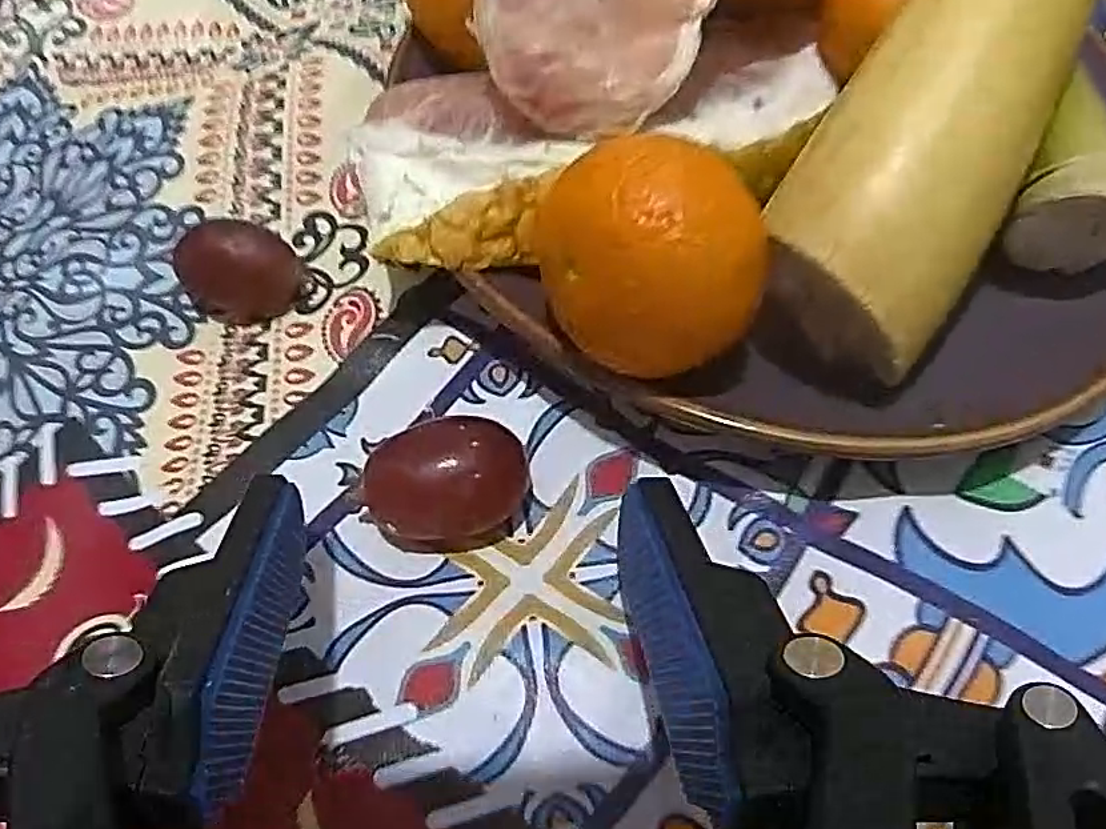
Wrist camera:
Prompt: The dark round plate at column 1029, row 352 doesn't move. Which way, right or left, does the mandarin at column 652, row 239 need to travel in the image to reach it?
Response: right

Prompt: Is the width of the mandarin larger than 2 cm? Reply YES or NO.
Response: YES

